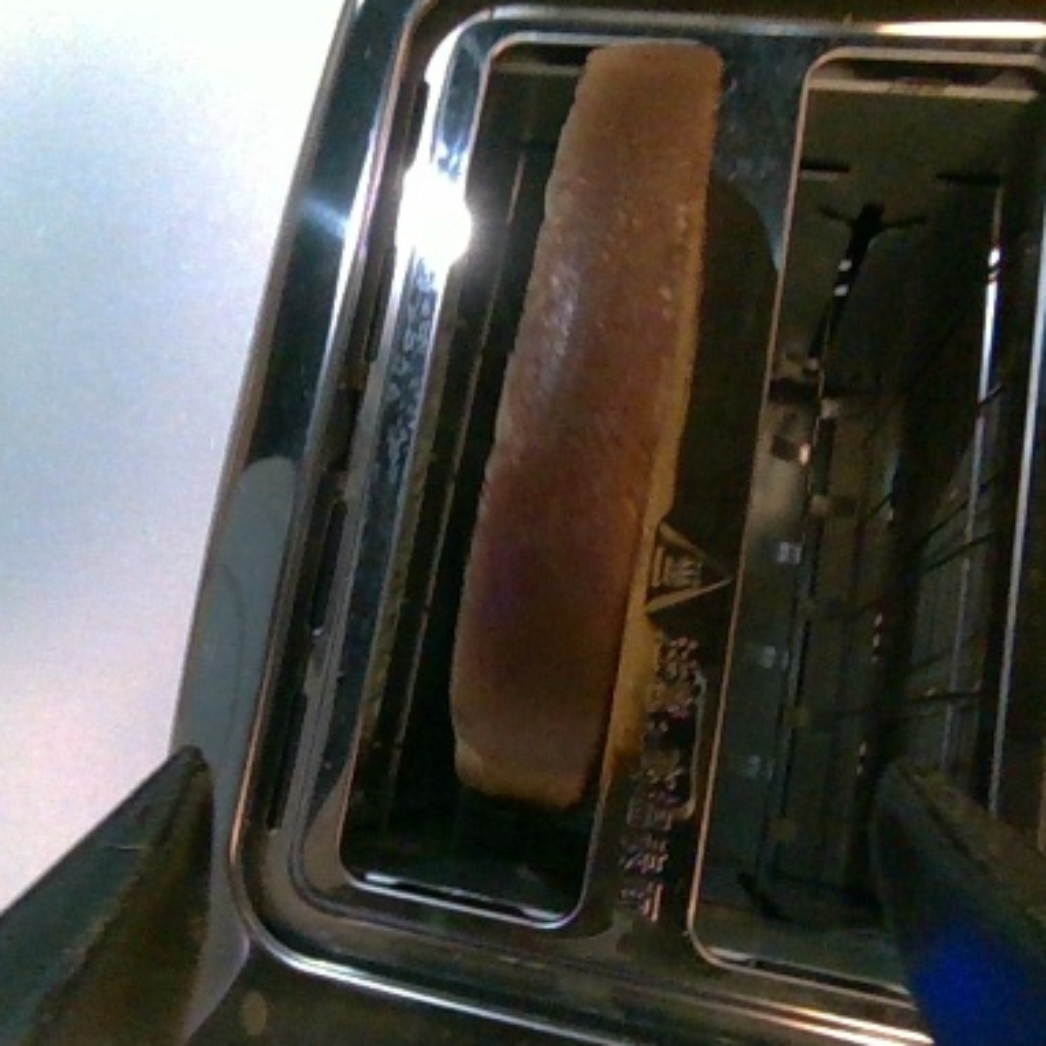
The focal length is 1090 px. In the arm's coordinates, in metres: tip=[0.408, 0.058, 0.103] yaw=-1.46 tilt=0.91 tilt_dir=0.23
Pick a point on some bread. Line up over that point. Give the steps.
Bread: pixel (595, 392)
Going straight down, the gripper lands at: (568, 872)
Error right in the image ≈ 0.007 m
Error up in the image ≈ 0.056 m
Image right, in the arm's axes = (cos(yaw), sin(yaw)) = (cos(-1.46), sin(-1.46)) = (0.111, -0.994)
Image up, in the arm's axes = (-sin(yaw), cos(yaw)) = (0.994, 0.111)
Move = error right × image right + error up × image up = 0.007 × (0.111, -0.994) + 0.056 × (0.994, 0.111) = (0.056, -0.001) m
Target = tip + move = (0.408, 0.058) + (0.056, -0.001) = (0.464, 0.057) m
Distance to move = √(0.056² + (-0.001)²) = 0.056 m
Lined up before moving (within 0.02 m)? 0.056 ≥ 0.02, so no
